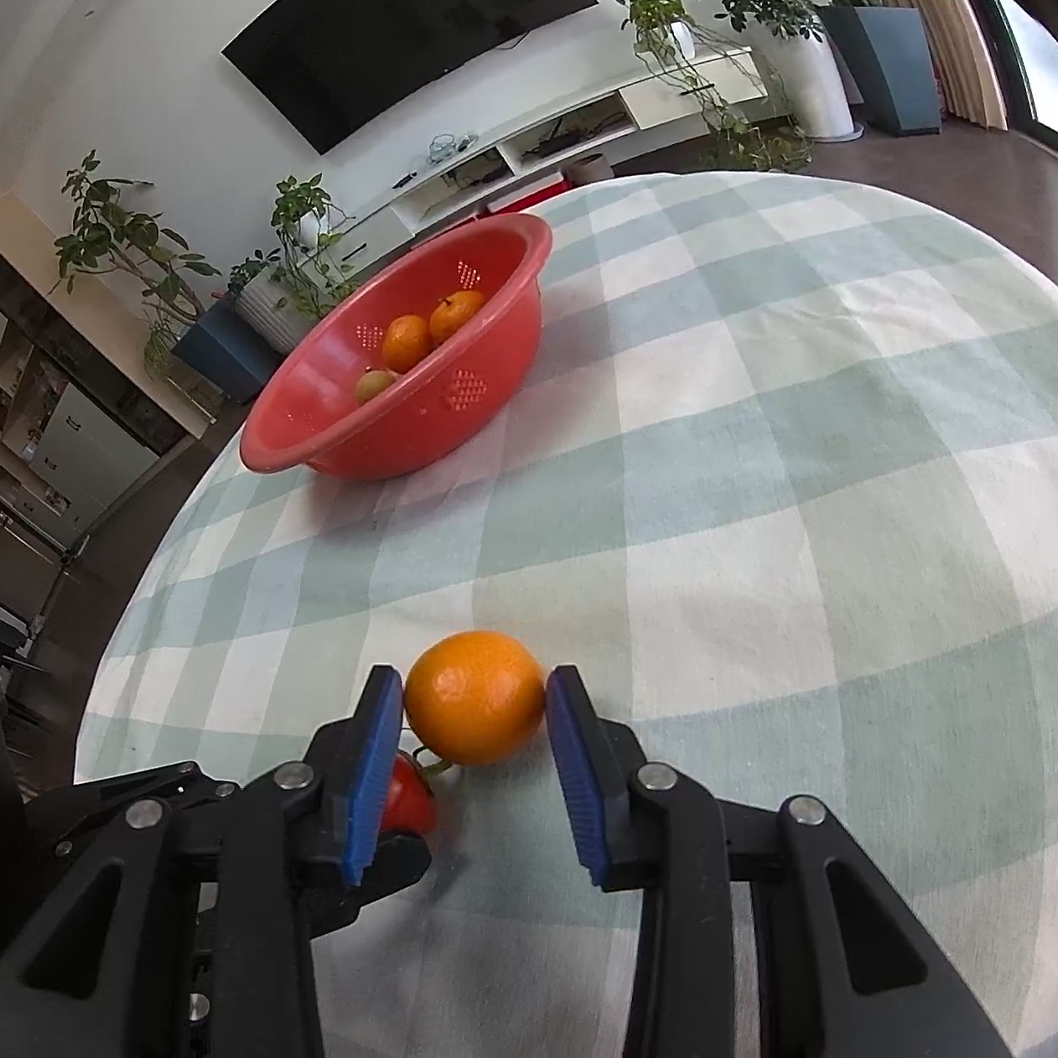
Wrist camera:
Grasp planning: width of the orange at <477, 688>? Tell me briefly. -> It measures about 0.035 m.
How far away does the tomato sit from the point where this was shot? Tell me briefly. -> Maybe 0.120 m.
Which is farther away in this picture, the red basket or the orange at <477, 688>? Tell me briefly. -> The red basket, I'd say.
